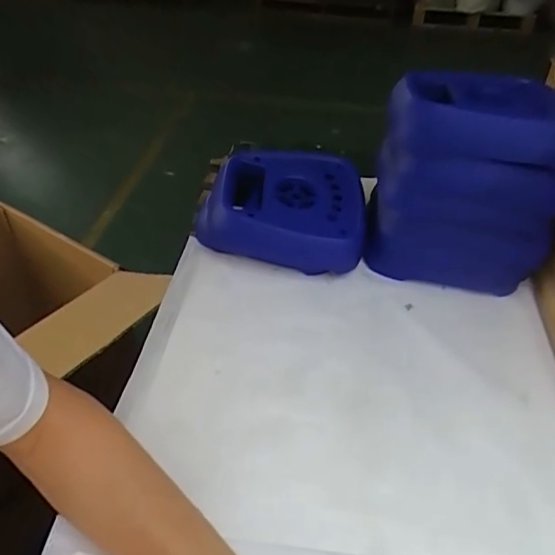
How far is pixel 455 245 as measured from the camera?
55.0cm

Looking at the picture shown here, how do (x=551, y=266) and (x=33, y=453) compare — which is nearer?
(x=33, y=453)

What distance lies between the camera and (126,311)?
853 millimetres

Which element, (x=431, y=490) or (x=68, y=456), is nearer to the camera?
(x=68, y=456)

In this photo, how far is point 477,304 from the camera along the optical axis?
539 mm

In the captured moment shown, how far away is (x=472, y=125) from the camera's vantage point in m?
0.444

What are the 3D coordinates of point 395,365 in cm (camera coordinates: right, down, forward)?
(11.0, 8.2, 47.5)

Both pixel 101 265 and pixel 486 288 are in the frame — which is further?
pixel 101 265

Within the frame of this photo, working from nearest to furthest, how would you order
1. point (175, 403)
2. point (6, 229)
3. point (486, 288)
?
point (175, 403) → point (486, 288) → point (6, 229)

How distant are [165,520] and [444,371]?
280mm

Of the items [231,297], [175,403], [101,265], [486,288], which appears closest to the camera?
[175,403]

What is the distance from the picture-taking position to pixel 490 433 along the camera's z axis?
42.8 centimetres

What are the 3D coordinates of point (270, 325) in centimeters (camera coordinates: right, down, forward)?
(-0.7, 4.8, 50.1)

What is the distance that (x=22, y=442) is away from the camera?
33.5 cm

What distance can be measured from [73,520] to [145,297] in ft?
1.750

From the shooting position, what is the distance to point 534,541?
0.364 m

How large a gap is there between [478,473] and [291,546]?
0.524 ft

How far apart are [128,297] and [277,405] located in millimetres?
501

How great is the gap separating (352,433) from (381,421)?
0.028 m

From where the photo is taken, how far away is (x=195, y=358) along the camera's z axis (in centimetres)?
47.4

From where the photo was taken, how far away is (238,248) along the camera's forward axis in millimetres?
600

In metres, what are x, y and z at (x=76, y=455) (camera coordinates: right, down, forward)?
(-0.129, 0.114, 0.326)

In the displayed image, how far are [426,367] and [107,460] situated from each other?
28.9 cm
